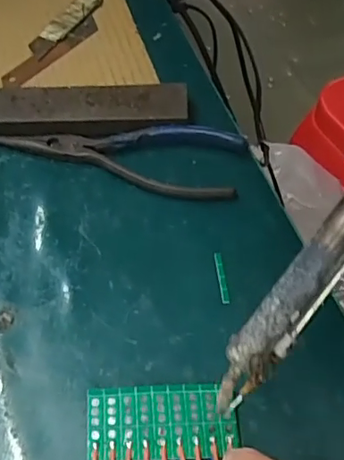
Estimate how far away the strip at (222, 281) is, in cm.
27.8
